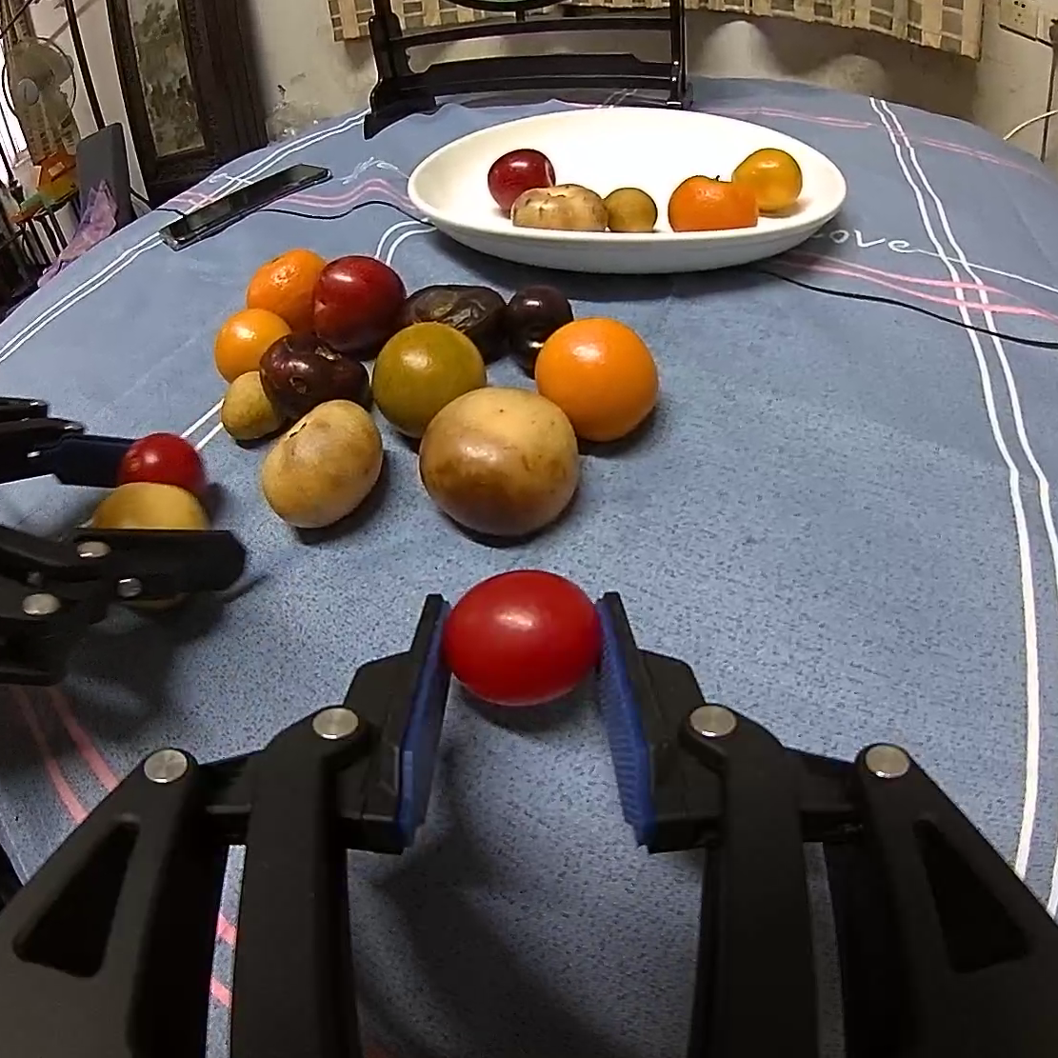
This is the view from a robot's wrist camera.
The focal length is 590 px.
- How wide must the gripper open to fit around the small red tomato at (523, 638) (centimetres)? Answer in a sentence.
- The breadth of the small red tomato at (523, 638) is about 3.0 cm.
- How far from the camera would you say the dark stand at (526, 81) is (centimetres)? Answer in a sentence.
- The z-distance from the camera to the dark stand at (526, 81) is 55.0 cm.
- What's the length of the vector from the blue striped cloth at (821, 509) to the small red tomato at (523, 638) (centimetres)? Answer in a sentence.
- A string stretched from the blue striped cloth at (821, 509) to the small red tomato at (523, 638) would measure 10.3 cm.
